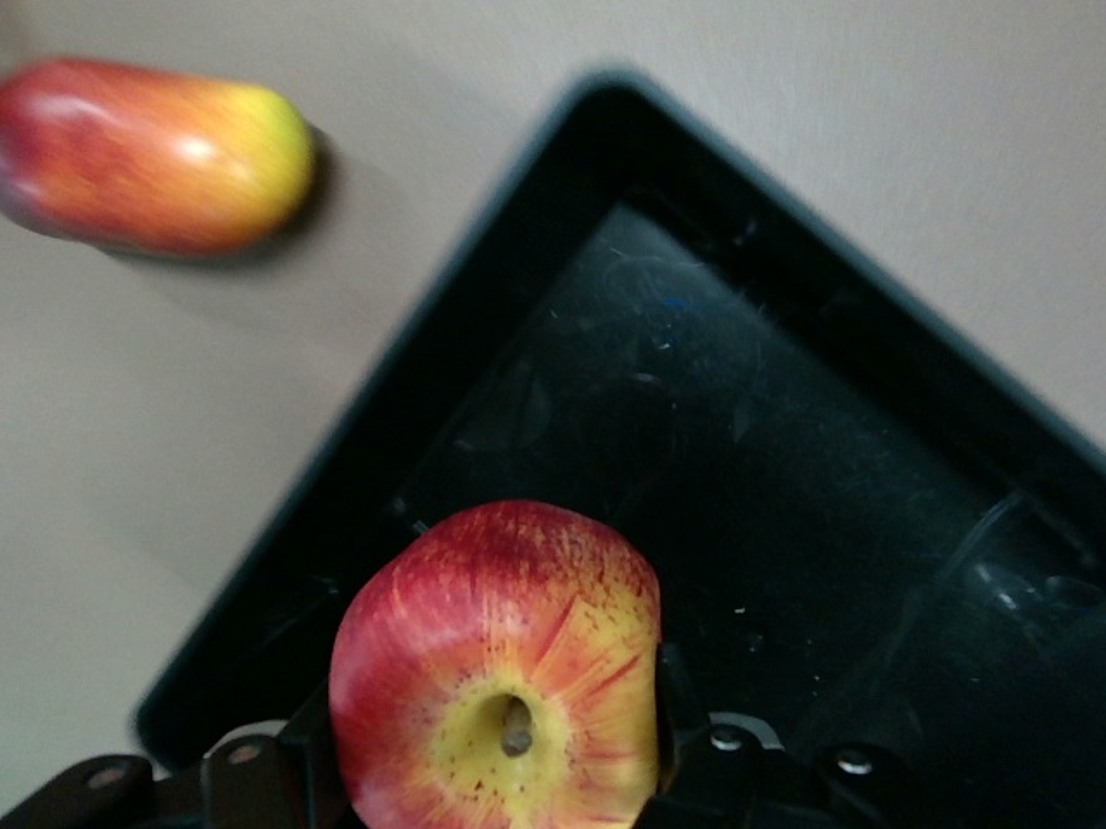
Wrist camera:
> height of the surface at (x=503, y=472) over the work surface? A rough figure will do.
0.00m
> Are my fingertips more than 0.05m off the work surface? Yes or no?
Yes
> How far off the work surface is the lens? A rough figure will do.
0.26m
